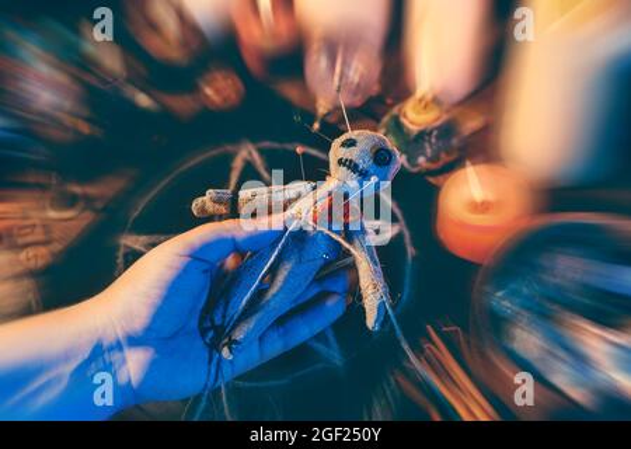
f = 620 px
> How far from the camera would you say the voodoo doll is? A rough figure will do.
Roughly 40 cm from the viewpoint.
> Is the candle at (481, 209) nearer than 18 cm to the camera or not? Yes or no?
No.
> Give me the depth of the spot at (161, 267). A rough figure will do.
39 cm.
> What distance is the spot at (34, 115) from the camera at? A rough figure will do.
Depth: 43 cm.
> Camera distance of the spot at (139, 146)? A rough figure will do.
About 43 cm from the camera.
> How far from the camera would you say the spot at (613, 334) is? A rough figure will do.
It's roughly 43 cm from the lens.
